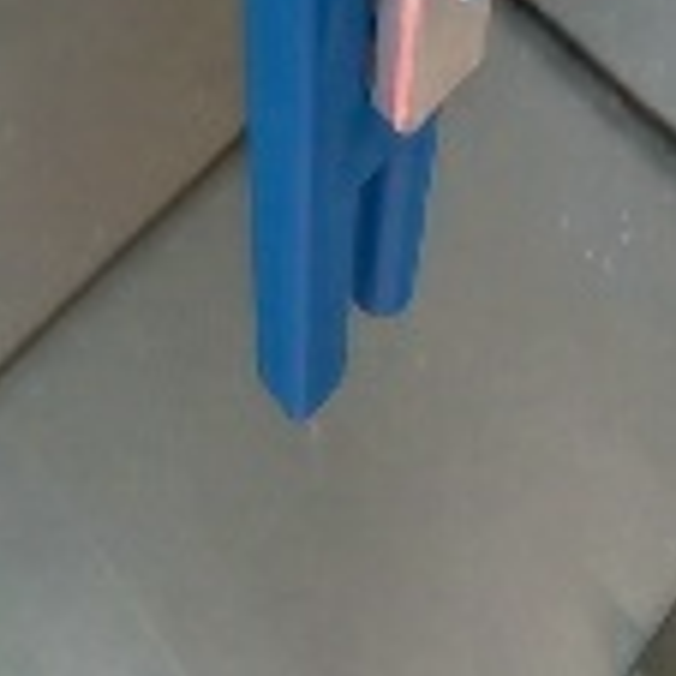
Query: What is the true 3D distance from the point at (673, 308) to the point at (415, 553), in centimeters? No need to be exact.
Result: Estimated: 13 cm.
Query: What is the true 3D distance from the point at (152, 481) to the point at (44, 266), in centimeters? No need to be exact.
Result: Estimated: 7 cm.
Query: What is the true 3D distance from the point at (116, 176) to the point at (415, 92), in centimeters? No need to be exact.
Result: Estimated: 23 cm.
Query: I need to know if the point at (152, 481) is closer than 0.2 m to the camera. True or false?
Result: False
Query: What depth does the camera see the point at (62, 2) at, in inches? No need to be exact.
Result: The camera is 13 in from the point at (62, 2).
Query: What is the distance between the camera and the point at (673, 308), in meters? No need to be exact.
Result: About 0.37 m.
